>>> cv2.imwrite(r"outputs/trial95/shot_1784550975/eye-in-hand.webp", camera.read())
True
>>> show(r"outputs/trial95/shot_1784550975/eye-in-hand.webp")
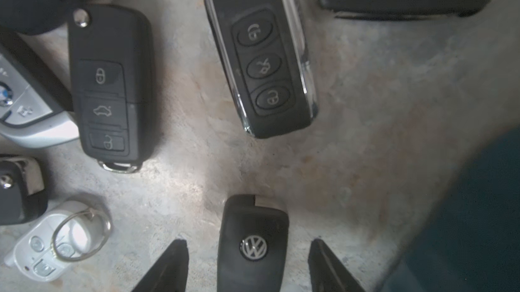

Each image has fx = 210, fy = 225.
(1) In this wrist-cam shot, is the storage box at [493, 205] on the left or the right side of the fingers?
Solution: right
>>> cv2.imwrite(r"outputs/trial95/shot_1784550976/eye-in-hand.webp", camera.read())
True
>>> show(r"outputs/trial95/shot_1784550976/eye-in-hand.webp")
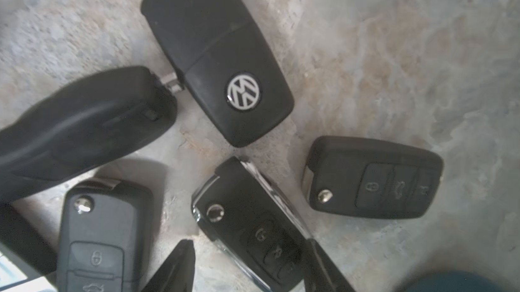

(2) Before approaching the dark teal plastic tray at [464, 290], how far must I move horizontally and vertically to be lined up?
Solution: right: 4.6 in and down: 1.5 in
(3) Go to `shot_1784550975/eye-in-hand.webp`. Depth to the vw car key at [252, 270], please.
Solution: 4.1 in
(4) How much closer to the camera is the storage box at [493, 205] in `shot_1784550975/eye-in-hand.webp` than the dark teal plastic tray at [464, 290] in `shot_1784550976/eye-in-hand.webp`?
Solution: 1.0 in
